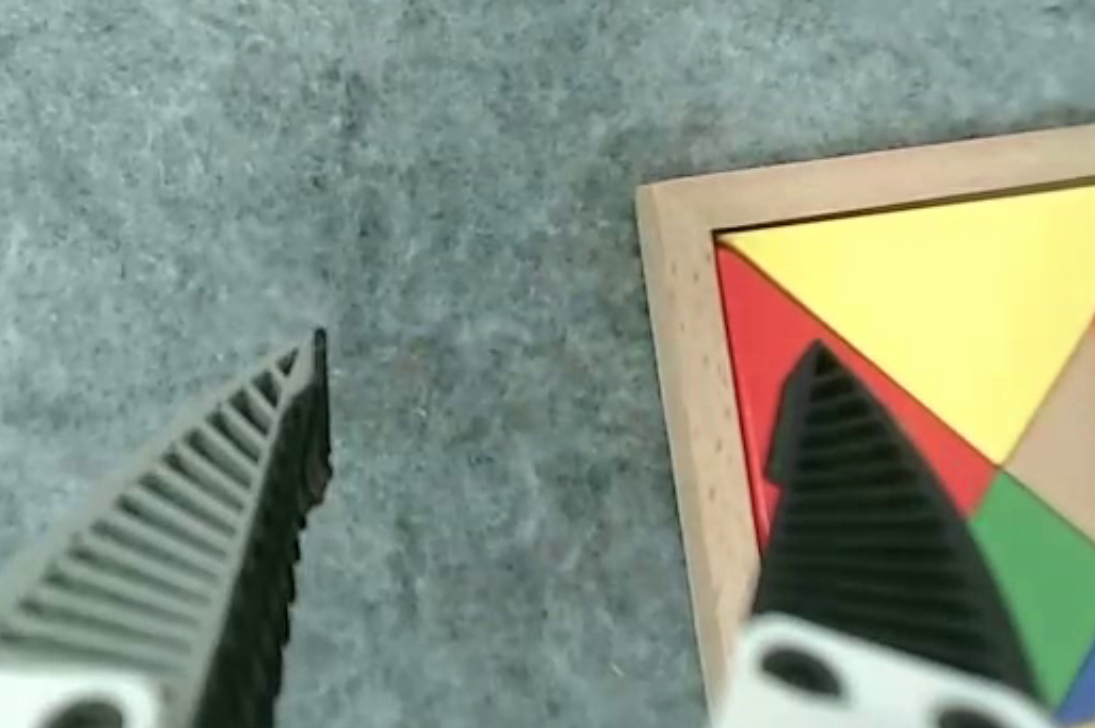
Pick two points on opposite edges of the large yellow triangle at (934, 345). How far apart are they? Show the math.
Physical size ≈ 3.9 cm
Endpoints: (916, 210), (944, 419)
Apparent size = √((944 − 916)² + (419 − 210)²) = 211 px
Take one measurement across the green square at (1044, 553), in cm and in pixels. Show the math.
Physical size ≈ 3.7 cm
Endpoints: (1013, 478), (1086, 652)
Apparent size = √((1086 − 1013)² + (652 − 478)²) = 189 px
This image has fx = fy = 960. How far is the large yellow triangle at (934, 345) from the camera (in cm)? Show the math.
Distance from the camera = focal length × physical size / apparent size = 960 × 3.9 / 211 = 17.7 cm
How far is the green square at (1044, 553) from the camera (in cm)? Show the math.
Distance from the camera = focal length × physical size / apparent size = 960 × 3.7 / 189 = 18.8 cm
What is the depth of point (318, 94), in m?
0.167
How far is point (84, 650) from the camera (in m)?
0.079
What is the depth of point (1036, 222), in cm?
18.3
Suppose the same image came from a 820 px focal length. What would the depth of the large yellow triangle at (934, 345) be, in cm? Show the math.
Distance from the camera = focal length × physical size / apparent size = 820 × 3.9 / 211 = 15.2 cm
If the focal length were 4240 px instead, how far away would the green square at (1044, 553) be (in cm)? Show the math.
Distance from the camera = focal length × physical size / apparent size = 4240 × 3.7 / 189 = 83.0 cm
